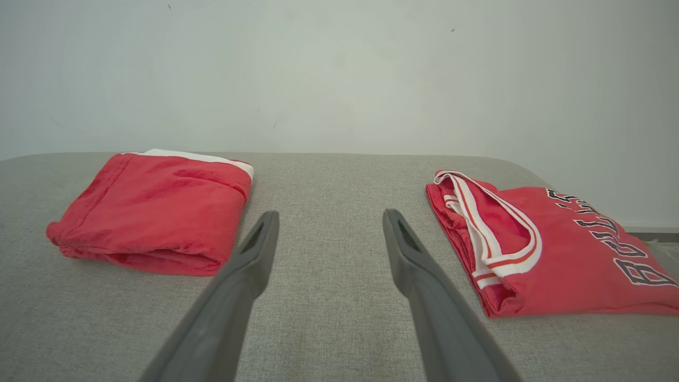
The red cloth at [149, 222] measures 15.5 cm across.
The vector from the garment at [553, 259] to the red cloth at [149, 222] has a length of 34.2 cm.
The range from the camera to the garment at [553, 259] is 21.4 cm.
